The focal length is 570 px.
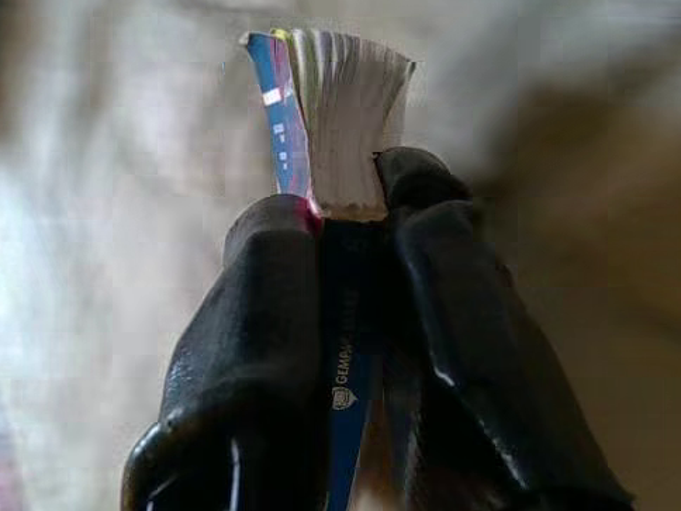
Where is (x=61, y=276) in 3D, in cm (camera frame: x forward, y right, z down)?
(52.6, -26.6, 2.0)

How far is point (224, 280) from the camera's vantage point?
0.212 feet

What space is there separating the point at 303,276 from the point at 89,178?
464 mm

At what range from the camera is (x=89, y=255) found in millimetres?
478

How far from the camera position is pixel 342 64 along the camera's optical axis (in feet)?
0.306

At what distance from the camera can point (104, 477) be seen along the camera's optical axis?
463 mm

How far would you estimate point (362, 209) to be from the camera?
0.078 meters

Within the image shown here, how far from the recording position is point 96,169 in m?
0.460

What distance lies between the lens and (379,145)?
0.090 meters

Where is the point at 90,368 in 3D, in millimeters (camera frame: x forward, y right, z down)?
(480, -217, 98)

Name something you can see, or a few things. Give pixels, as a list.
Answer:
- thin book (334,125)

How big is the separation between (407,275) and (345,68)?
1.73 inches

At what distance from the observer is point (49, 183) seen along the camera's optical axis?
21.10 inches
